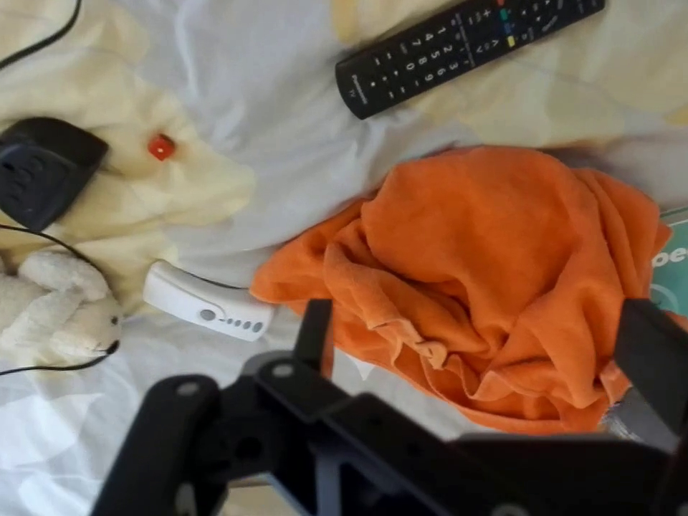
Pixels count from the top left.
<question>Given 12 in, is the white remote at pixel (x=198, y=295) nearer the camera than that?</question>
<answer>Nope.</answer>
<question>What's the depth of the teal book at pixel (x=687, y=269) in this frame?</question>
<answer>About 53.8 cm.</answer>
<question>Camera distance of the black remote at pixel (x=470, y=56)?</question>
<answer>About 40.9 cm.</answer>
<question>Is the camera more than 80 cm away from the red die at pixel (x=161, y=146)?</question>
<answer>Nope.</answer>
